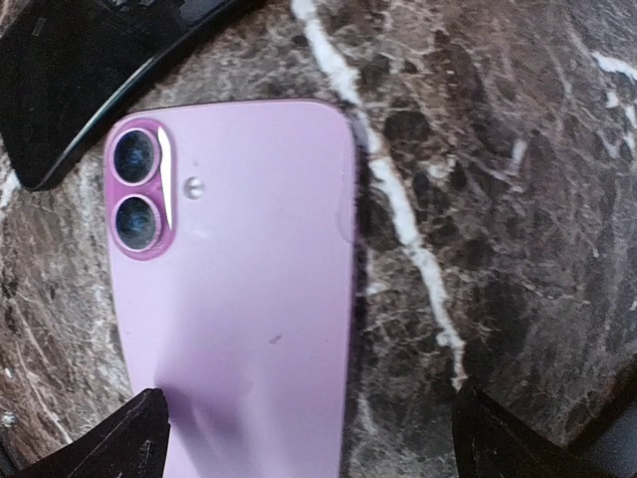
The 3D distance between point (397, 169) and point (177, 166) comes to 2.3 inches.
The distance separating point (541, 325) and point (109, 298) is roughly 5.6 inches.
Point (541, 325) sits 3.6 inches from the camera.
From the lens, point (480, 157) is about 3.3 inches away.
Along the camera's viewing axis, point (397, 169) is 3.4 inches out.
The distance between the lens and point (515, 106) is 3.2 inches.
Looking through the camera, point (177, 166) is about 3.3 inches away.
From the viewpoint of this photo, point (109, 298) is 3.9 inches away.
